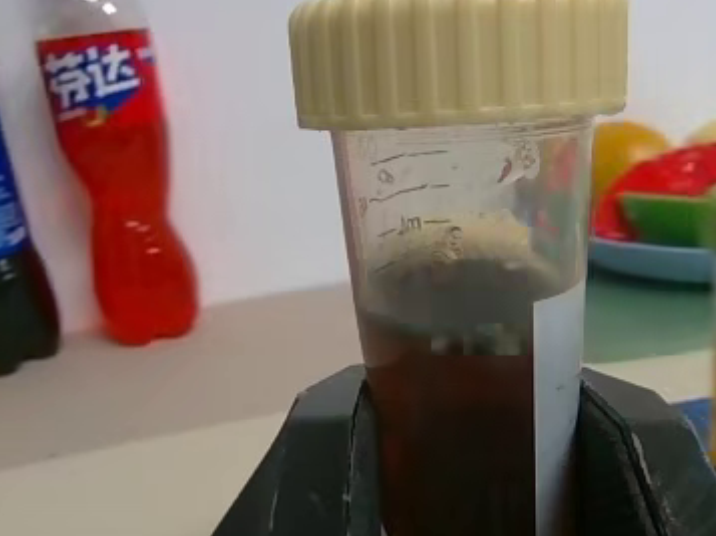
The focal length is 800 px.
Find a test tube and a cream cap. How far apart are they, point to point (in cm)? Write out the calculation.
Test tube: at (460, 91), depth ≈ 6.8 cm
Cream cap: at (504, 47), depth ≈ 6.7 cm
Offset in the image plane ≈ 0.5 cm
Depth offset = 6.8 - 6.7 = 0.1 cm
Distance = √(offset in the image plane² + depth offset²) = √(0.5² + 0.1²) = 0.5 cm
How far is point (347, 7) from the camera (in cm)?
6.9
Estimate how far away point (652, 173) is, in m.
0.494
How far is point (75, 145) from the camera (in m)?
0.437
